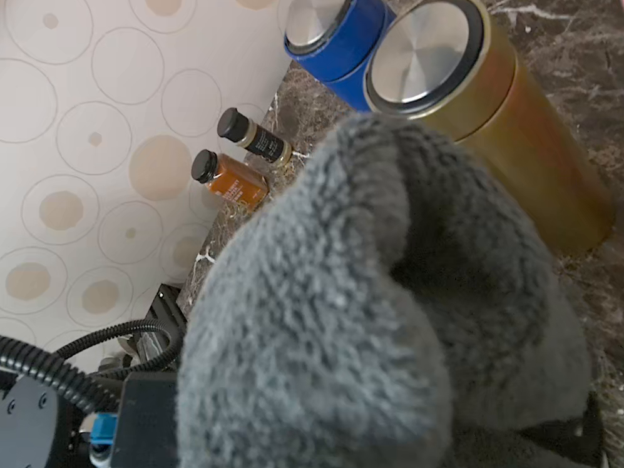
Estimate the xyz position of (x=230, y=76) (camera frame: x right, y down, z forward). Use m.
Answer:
(-0.137, -0.247, 0.668)

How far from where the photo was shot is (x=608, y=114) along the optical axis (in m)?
0.34

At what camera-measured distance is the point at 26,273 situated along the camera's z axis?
23.57 inches

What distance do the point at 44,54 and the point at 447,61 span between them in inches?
21.64

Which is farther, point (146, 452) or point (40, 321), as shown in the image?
point (40, 321)

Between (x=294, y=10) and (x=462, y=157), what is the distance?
239 millimetres

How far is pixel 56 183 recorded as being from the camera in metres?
0.57

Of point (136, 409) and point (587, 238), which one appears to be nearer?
point (136, 409)

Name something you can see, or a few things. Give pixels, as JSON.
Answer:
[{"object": "fluffy cloth", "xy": [325, 326]}]

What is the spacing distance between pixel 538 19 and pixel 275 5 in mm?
423

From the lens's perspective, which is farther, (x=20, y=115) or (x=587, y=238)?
(x=20, y=115)

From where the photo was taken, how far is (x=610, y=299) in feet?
1.03

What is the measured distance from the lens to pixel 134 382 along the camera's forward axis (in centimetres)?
14.9

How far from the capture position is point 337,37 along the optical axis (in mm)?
240

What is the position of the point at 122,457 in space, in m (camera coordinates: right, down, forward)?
(-0.062, 0.067, 0.140)

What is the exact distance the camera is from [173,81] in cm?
61.7

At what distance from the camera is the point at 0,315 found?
60.1 cm

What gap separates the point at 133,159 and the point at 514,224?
0.65 m
